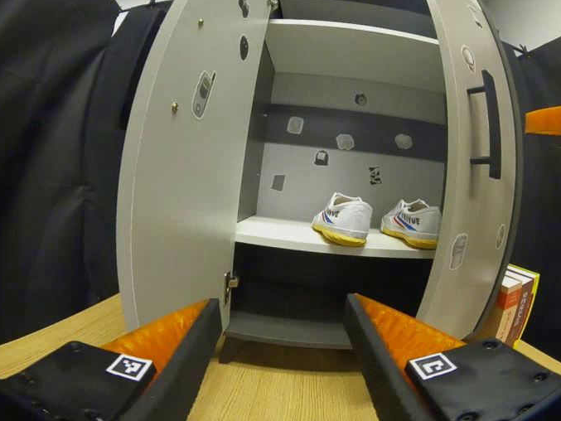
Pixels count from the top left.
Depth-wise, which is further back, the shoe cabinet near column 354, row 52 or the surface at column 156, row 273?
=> shoe cabinet near column 354, row 52
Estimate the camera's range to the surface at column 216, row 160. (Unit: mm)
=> 299
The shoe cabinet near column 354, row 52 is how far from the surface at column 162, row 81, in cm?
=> 52.3
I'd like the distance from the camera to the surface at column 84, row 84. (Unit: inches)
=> 26.8
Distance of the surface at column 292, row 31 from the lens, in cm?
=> 43.3
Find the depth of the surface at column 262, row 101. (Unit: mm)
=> 575
